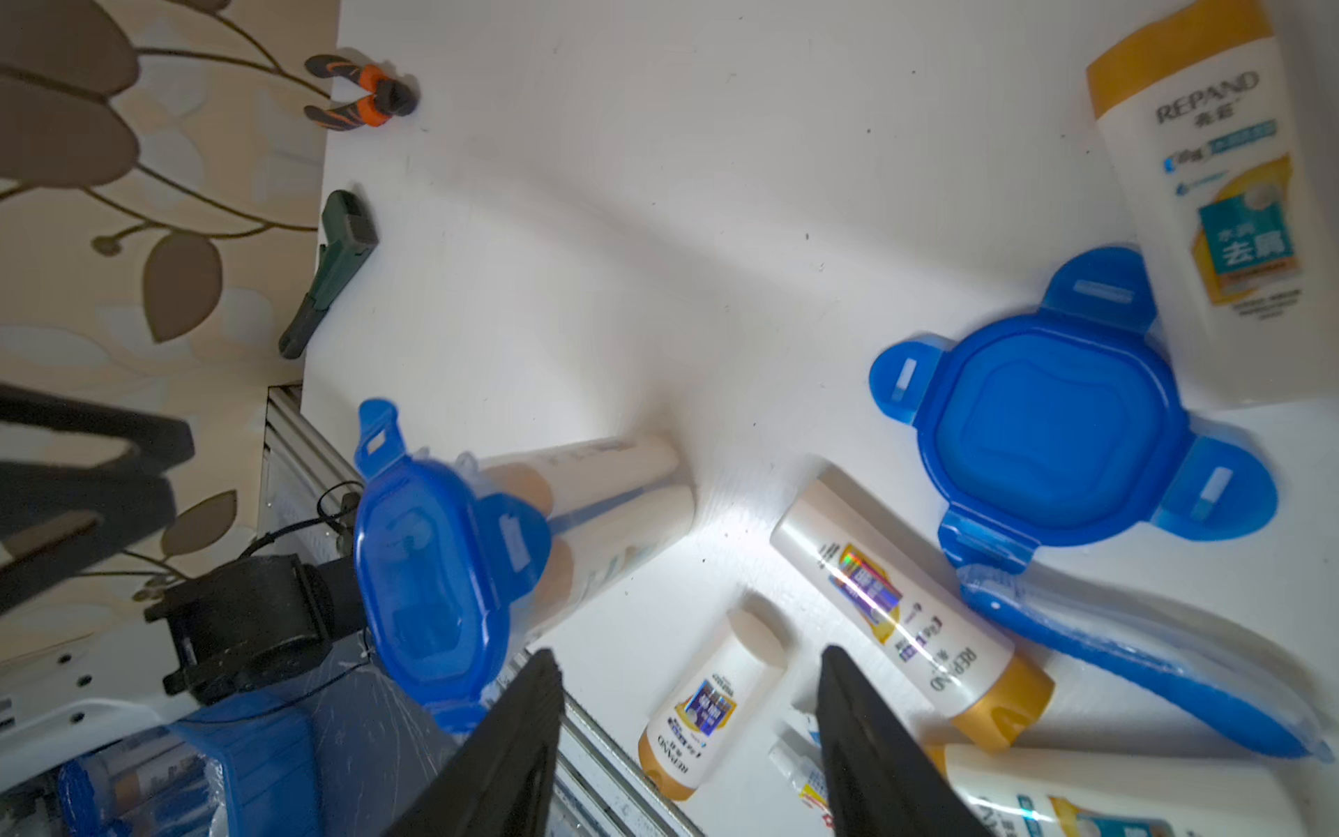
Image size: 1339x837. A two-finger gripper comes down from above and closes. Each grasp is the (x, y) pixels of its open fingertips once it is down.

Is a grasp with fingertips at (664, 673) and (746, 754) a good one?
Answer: Yes

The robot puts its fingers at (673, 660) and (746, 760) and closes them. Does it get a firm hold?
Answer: Yes

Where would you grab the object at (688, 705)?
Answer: [[671, 659], [752, 748]]

